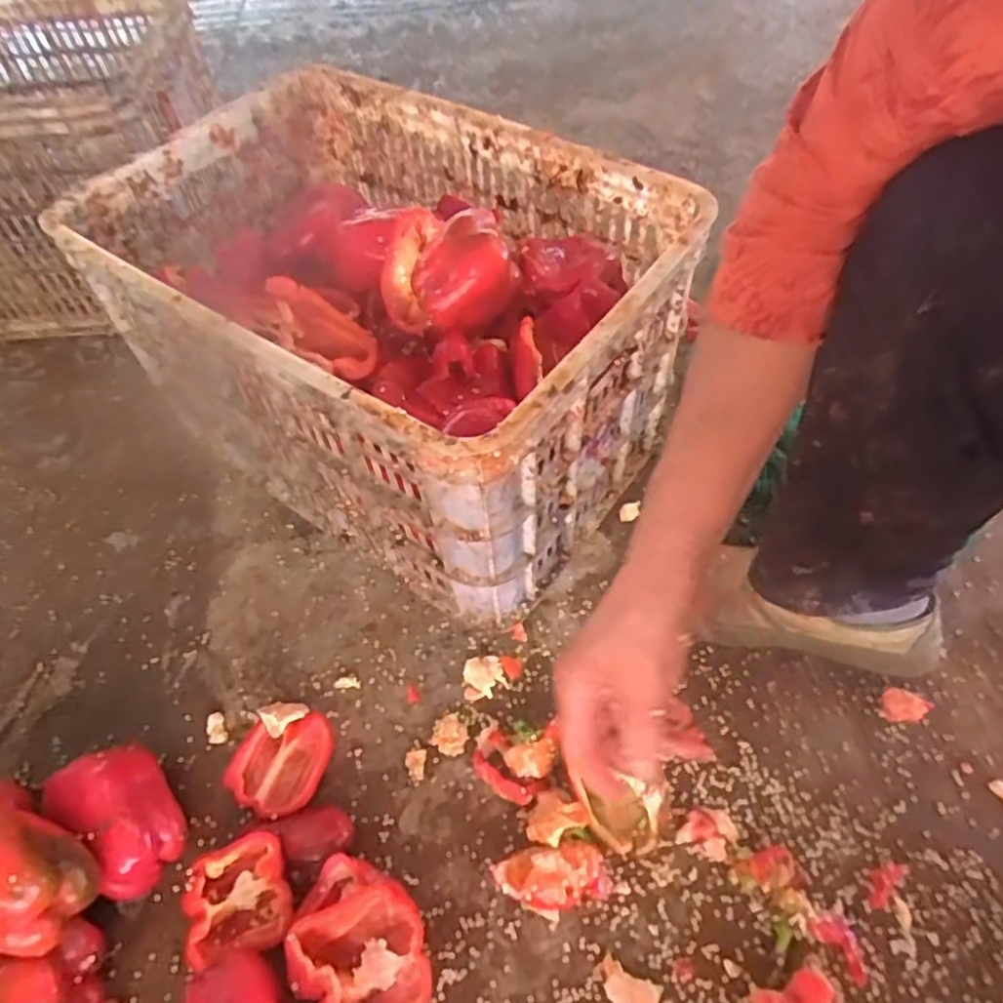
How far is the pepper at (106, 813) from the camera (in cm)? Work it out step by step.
Opposite edges: (63, 767), (153, 889)
Actual size ≈ 12.4 cm
Size in pixels = sqrt((153 - 63)^2 + (889 - 767)^2) = 152 px
Focal length ≈ 690 px
Distance from the camera = focal length * actual size / size in pixels = 690 * 12.4 / 152 = 56.3 cm
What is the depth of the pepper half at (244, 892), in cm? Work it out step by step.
Opposite edges: (268, 830), (190, 972)
Actual size ≈ 12.6 cm
Size in pixels = sqrt((268 - 190)^2 + (972 - 830)^2) = 162 px
Distance from the camera = focal length * actual size / size in pixels = 690 * 12.6 / 162 = 53.7 cm
